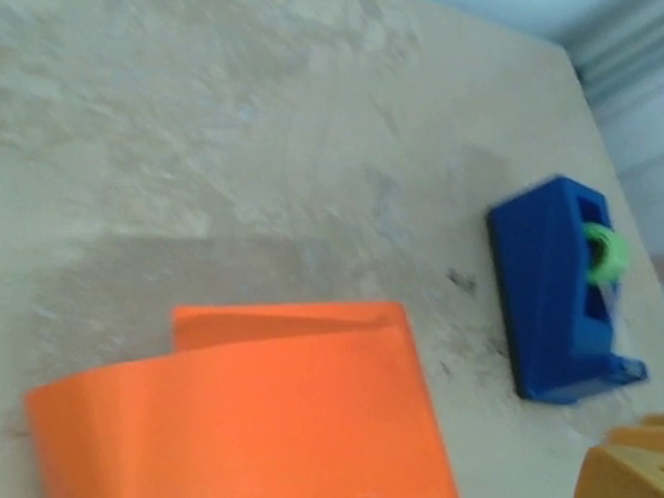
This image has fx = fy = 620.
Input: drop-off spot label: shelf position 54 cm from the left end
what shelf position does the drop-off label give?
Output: the label gives 54 cm from the left end.
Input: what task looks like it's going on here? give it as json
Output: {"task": "possibly folding or handling an orange sheet on a tabletop", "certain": false}
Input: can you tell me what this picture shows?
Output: a folded-over orange sheet and a blue tape dispenser with a green core sit on a worn, pale surface, with a bit of something yellow-orange at the lower right edge.
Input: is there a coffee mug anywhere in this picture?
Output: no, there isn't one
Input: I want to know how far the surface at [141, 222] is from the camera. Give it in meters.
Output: 0.303 meters.
